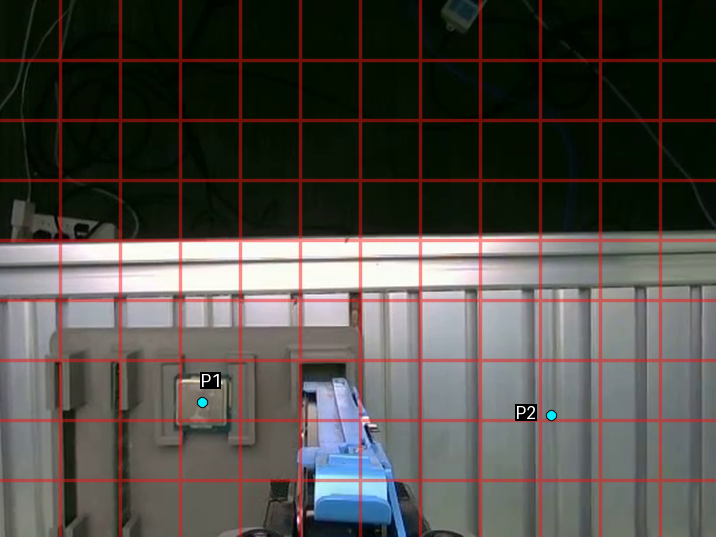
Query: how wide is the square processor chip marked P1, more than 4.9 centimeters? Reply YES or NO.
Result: NO.
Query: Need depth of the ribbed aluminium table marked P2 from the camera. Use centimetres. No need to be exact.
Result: 37 centimeters.
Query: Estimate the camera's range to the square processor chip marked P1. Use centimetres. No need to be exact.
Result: 34 centimeters.
